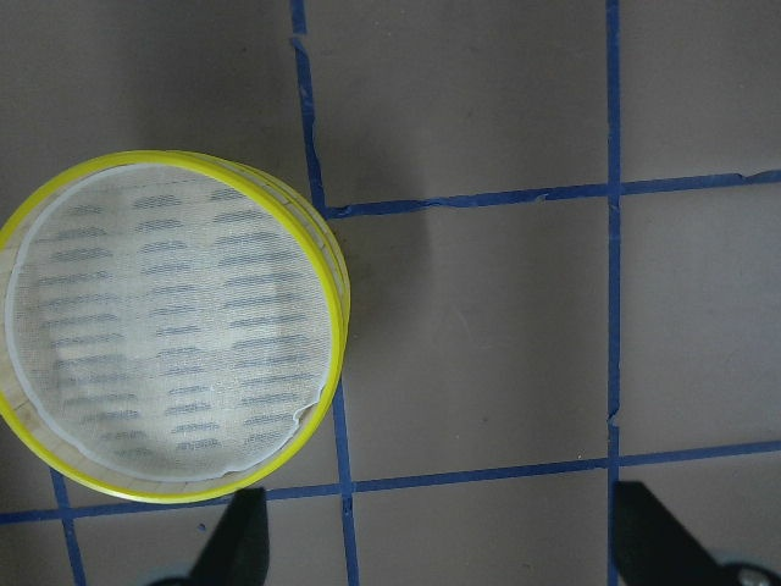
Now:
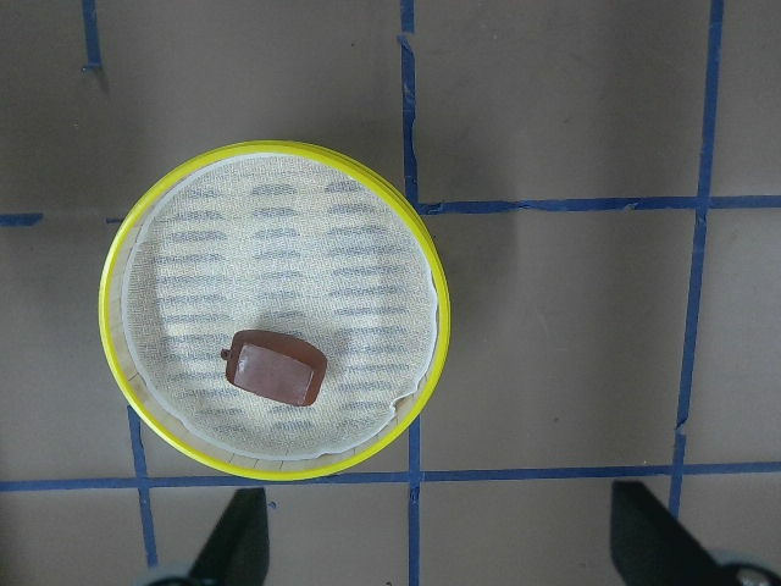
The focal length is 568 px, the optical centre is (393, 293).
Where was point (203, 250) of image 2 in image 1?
[89, 268]
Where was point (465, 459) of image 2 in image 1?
[396, 466]
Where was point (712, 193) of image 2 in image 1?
[622, 179]
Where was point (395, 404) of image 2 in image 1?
[299, 416]
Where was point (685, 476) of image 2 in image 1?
[621, 468]
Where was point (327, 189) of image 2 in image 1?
[212, 198]
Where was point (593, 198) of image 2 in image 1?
[503, 192]
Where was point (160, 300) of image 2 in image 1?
[48, 323]
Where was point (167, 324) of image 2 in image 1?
[59, 347]
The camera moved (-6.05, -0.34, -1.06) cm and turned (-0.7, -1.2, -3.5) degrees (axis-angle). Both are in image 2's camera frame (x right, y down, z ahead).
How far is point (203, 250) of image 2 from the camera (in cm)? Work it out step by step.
Same point in image 1: (89, 268)
Lens distortion: small
With the camera's turn undone = (89, 268) rotated by (0.7, 1.2, 3.5) degrees = (106, 243)
Parallax in x = 106 − 203 = -97 px
Pixels from centre = 106 − 393 = -287 px
Depth = (focal length × move right − pixels from centre × move ahead) / parallax = (568 × (-6.05) − (-287) × (-1.06)) / (-97) = (-3436.4 − 304.22) / (-97) = -3740.62 / (-97) = 38.6 cm
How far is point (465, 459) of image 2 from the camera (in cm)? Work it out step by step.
Same point in image 1: (396, 466)
Lens distortion: small
With the camera's turn undone = (396, 466) rotated by (0.7, 1.2, 3.5) degrees = (398, 459)
Parallax in x = 398 − 465 = -67 px
Pixels from centre = 398 − 393 = 5 px
Depth = (focal length × move right − pixels from centre × move ahead) / parallax = (568 × (-6.05) − 5 × (-1.06)) / (-67) = (-3436.4 − (-5.3)) / (-67) = -3431.1 / (-67) = 51.2 cm
